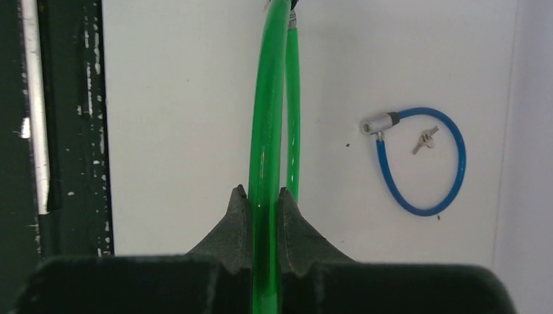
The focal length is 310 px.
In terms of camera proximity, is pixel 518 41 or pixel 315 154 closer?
pixel 315 154

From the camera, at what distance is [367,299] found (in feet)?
0.104

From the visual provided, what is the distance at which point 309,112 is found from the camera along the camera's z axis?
1.377 ft

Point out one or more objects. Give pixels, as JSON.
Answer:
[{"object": "green cable lock", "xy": [268, 130]}]

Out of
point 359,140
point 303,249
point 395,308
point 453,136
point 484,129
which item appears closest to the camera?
point 395,308

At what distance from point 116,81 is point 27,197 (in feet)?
0.461

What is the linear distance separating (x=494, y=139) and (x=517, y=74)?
13.5 centimetres

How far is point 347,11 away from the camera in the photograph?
1.409ft

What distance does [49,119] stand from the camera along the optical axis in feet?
0.957

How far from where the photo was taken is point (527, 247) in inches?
24.03

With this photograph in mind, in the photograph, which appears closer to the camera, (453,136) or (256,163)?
(256,163)

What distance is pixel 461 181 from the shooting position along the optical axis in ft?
1.879

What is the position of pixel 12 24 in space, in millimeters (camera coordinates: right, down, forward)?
(-236, -118, 272)

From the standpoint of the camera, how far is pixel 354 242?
1.571ft

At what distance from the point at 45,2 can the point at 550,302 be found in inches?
34.97

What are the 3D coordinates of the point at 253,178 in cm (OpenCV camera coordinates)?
(-0.9, 0.8, 12.3)

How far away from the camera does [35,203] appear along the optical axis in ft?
0.959

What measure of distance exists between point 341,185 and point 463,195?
0.932ft
